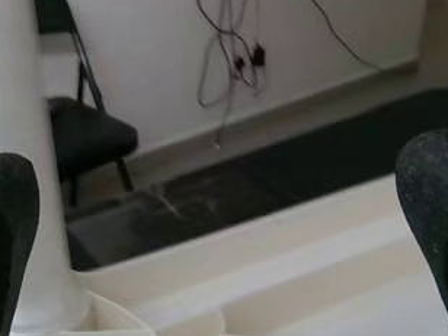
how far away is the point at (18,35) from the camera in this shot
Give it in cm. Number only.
23.6

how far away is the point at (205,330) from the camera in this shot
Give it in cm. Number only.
28.3

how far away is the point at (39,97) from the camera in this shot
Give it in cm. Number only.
25.5

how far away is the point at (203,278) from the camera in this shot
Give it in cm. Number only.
31.5

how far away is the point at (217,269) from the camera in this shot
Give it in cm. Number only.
32.2

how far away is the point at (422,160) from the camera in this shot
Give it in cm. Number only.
9.6

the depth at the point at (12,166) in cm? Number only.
8.5

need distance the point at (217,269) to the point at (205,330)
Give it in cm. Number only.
4.4

